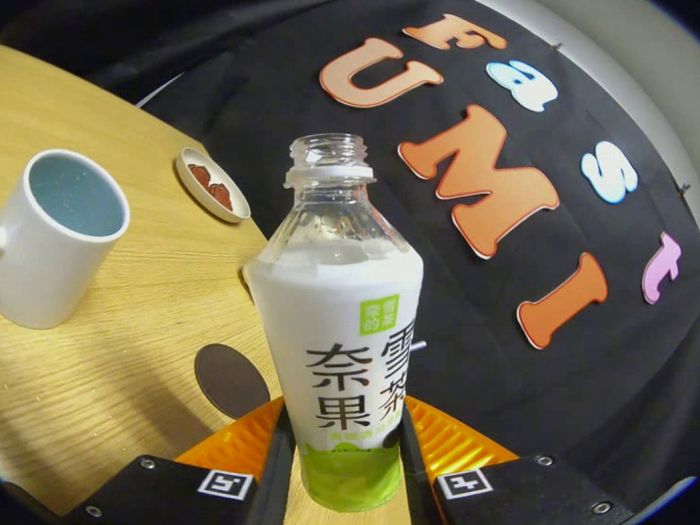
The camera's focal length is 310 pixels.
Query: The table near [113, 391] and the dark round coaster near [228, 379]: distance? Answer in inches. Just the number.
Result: 5.0
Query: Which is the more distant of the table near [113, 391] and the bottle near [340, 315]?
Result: table
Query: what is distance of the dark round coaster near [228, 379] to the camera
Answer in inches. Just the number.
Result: 10.7
